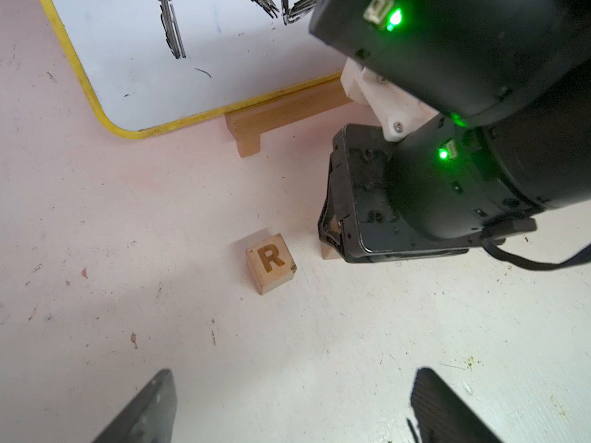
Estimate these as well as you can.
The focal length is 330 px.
The distance between the lens and the wooden stand at (323, 96) is 28 cm.
In reality, the small light-wood cube at (271, 265) is 3 cm wide.
